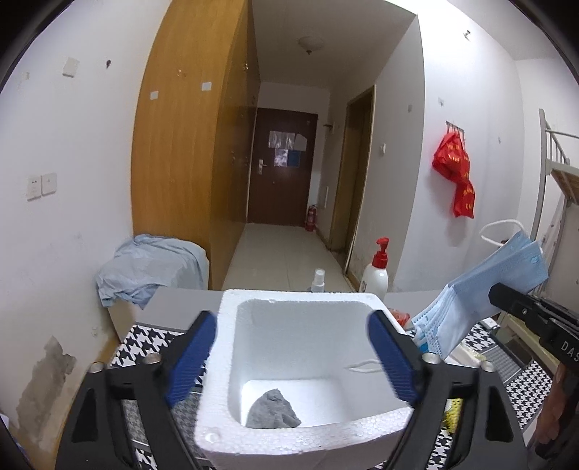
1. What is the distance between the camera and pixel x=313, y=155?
3583 millimeters
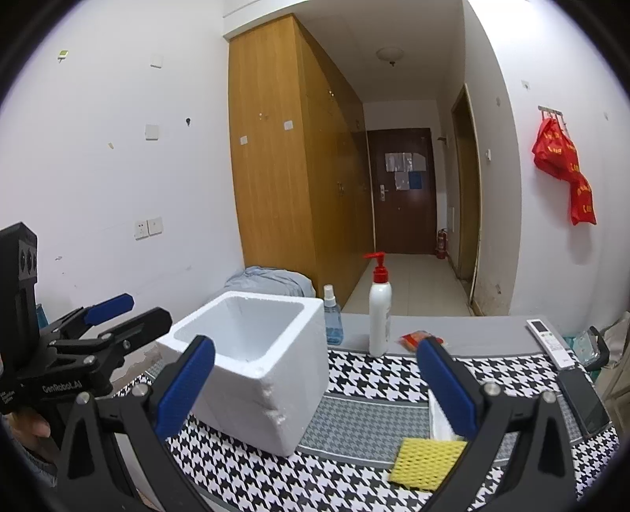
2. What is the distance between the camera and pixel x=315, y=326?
314 millimeters
